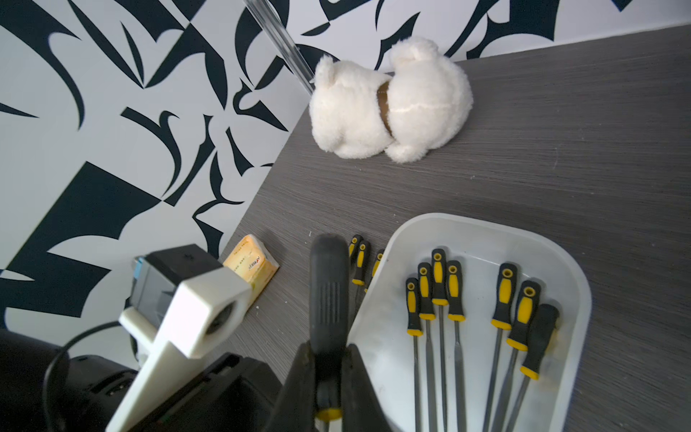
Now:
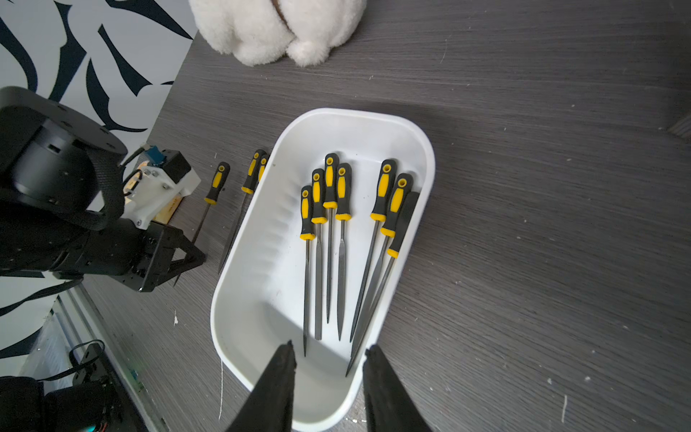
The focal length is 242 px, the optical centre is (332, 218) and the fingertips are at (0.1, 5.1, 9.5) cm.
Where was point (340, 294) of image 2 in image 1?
[459, 408]
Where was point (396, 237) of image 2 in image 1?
[530, 352]
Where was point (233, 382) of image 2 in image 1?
out of view
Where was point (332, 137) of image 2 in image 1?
[443, 237]
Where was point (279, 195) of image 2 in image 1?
[388, 287]
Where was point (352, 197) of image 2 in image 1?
[464, 296]
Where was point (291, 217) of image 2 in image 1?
[395, 308]
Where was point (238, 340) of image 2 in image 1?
out of view
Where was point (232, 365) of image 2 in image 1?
out of view
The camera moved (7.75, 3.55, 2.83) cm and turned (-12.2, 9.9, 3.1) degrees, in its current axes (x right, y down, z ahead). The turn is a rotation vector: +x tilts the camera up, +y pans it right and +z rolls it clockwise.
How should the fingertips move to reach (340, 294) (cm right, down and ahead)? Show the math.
Match in image 1: (459, 408)
Lens distortion: small
With the camera's turn undone = (459, 408) rotated by (12.2, -9.9, -3.1) degrees = (405, 322)
Disparity in x = 405 - 340 = 65 px
Pixels from centre = 405 - 332 = 73 px
Depth = (focal length * move right - pixels from centre * move ahead) / disparity = (242 * 7.75 - 73 * 2.83) / 65 = (1875.5 - 206.59) / 65 = 1668.91 / 65 = 25.7 cm
Right of the camera ~ 0.8 cm
Down from the camera ~ 7.6 cm
From the fingertips = (right, down, depth) - fingertips = (0.8, 7.6, 25.7) - (0.1, 5.1, 9.5) = (0.7, 2.5, 16.2) cm
Would closing now pinch that exact spot? no
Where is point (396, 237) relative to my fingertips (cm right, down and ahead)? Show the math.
Match in image 1: (530, 352)
Lens distortion: small
With the camera's turn undone = (530, 352) rotated by (12.2, -9.9, -3.1) degrees = (461, 273)
Disparity in x = 461 - 396 = 65 px
Pixels from centre = 461 - 332 = 129 px
Depth = (focal length * move right - pixels from centre * move ahead) / disparity = (242 * 7.75 - 129 * 2.83) / 65 = (1875.5 - 365.07) / 65 = 1510.43 / 65 = 23.2 cm
Right of the camera = (x - centre x) * depth / focal length = (396 - 332) * 23.2 / 242 = 6.1 cm
Down from the camera = (y - centre y) * depth / focal length = (237 - 218) * 23.2 / 242 = 1.8 cm
From the fingertips = (right, down, depth) - fingertips = (6.1, 1.8, 23.2) - (0.1, 5.1, 9.5) = (6.0, -3.3, 13.7) cm
Would closing now pinch that exact spot? no
